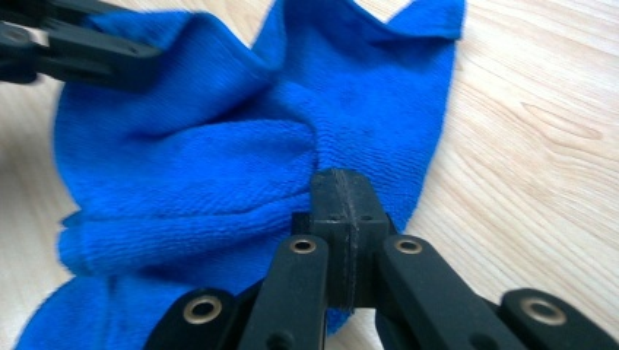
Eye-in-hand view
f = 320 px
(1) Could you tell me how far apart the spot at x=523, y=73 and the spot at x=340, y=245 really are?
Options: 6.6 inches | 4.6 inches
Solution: 6.6 inches
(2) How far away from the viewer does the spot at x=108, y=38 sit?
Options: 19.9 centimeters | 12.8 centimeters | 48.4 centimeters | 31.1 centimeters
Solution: 12.8 centimeters
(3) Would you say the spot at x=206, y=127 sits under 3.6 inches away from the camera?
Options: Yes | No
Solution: No
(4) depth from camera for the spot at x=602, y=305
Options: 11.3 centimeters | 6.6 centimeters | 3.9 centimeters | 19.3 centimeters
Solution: 11.3 centimeters
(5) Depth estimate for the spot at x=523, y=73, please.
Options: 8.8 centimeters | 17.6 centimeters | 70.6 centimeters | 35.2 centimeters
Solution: 17.6 centimeters
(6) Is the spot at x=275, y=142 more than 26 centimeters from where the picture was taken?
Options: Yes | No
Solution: No
